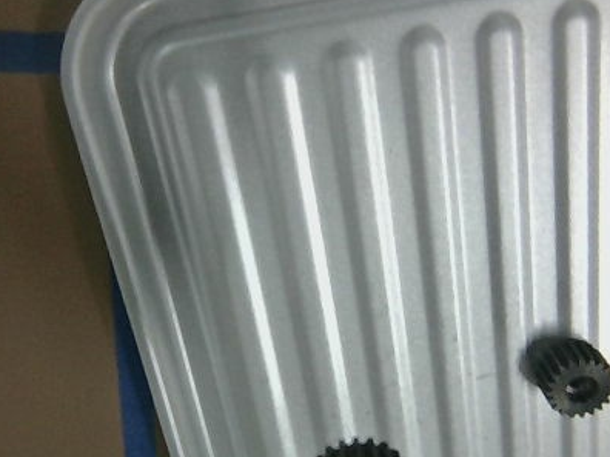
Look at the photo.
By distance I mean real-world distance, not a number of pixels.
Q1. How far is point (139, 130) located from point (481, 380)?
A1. 5.0 inches

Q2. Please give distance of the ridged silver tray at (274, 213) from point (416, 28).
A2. 2.4 inches

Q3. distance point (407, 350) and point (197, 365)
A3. 2.5 inches

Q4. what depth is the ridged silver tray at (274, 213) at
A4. 7.8 inches

